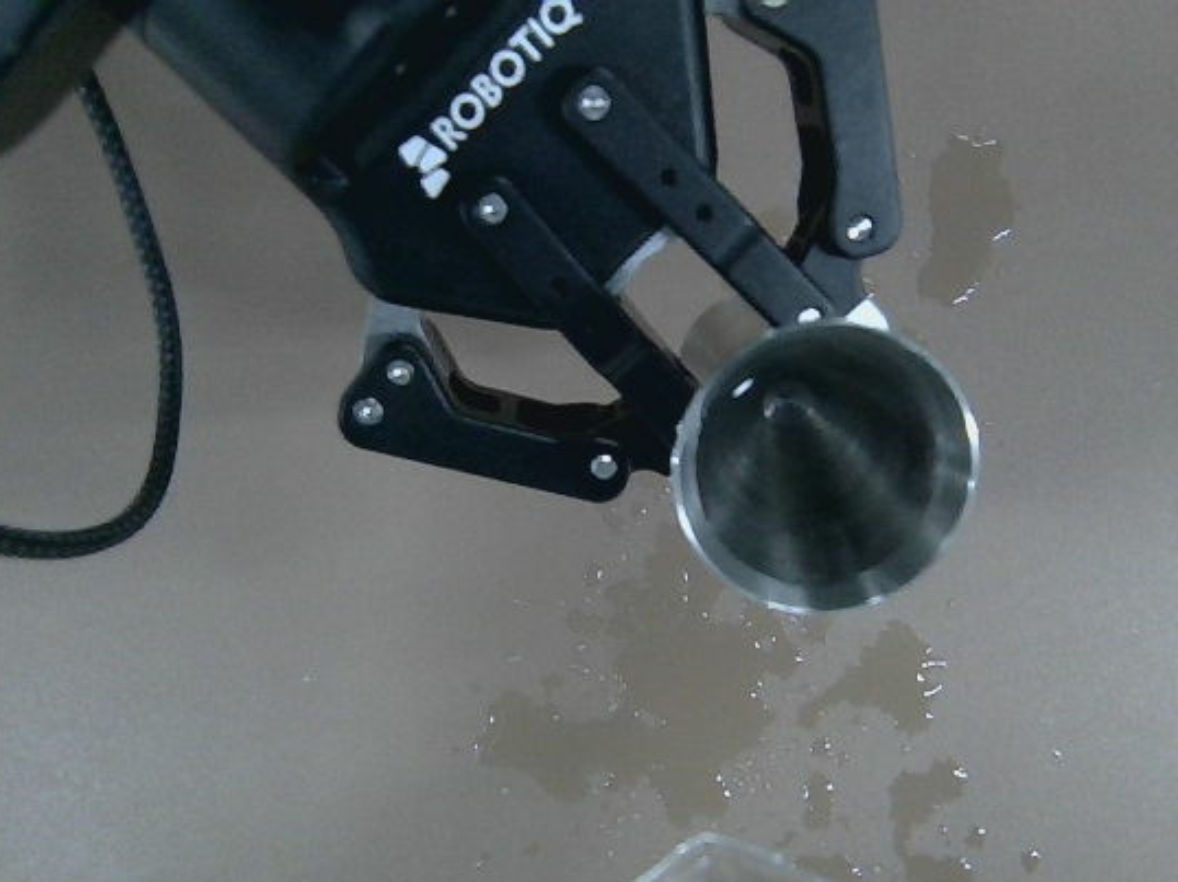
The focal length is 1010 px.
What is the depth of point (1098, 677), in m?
0.389
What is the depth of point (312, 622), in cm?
38.5
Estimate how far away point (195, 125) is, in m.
0.371
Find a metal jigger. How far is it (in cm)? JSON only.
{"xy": [826, 454], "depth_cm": 18.7}
